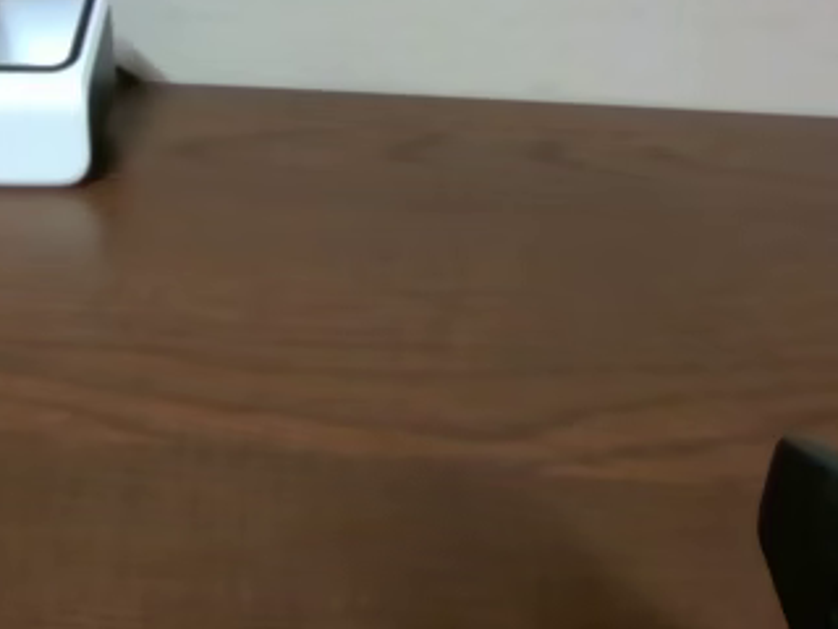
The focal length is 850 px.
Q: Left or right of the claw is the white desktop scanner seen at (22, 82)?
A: left
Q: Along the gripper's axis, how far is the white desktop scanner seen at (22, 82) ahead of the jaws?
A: 38.0 centimeters
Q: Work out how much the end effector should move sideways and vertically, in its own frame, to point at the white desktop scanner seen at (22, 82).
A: left: 16.2 centimeters, down: 5.2 centimeters
